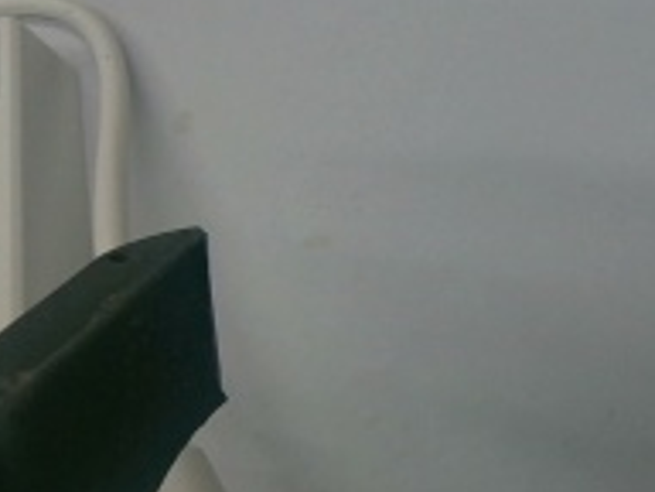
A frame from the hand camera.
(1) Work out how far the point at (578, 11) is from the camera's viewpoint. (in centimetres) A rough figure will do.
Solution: Roughly 18 centimetres.
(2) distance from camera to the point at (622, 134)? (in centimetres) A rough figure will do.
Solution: Looks like 16 centimetres.
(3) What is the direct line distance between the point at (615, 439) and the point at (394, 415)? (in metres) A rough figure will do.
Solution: 0.04 metres or so.
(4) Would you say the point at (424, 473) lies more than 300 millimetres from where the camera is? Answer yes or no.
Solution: no
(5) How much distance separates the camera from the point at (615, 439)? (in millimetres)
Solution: Roughly 130 millimetres.
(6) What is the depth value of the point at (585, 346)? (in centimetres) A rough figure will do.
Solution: It's about 14 centimetres away.
